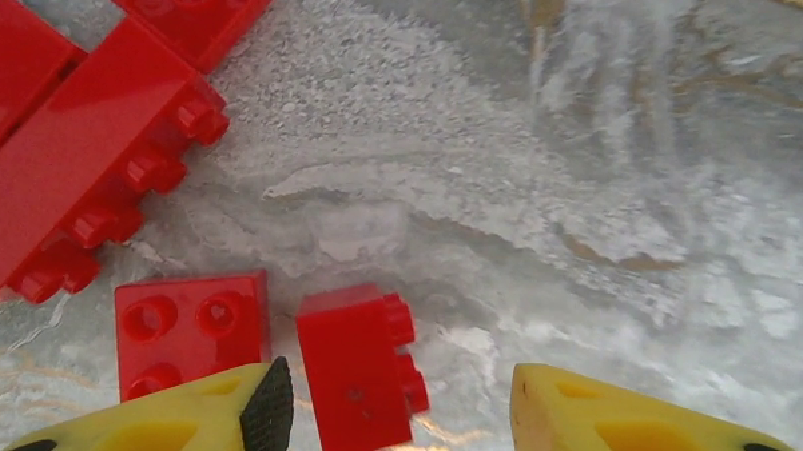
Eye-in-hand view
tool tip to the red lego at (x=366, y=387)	2 centimeters
